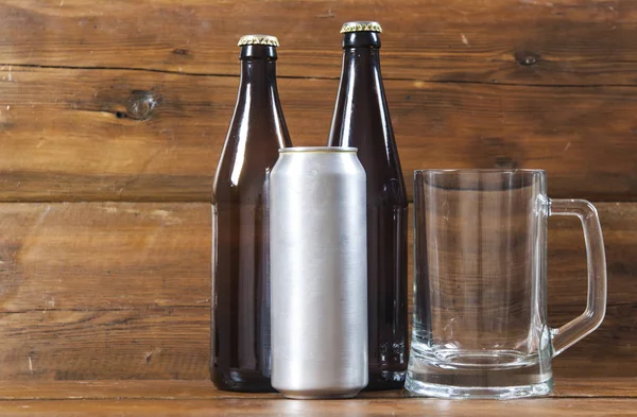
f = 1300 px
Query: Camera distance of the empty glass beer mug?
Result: ~879 millimeters.
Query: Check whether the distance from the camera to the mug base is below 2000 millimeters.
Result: Yep.
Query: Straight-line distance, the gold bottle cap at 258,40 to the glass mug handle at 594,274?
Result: ~290 millimeters.
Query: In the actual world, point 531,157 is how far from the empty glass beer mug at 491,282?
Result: ~198 millimeters.
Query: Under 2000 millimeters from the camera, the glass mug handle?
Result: Yep.
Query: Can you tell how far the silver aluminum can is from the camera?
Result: ~871 millimeters.
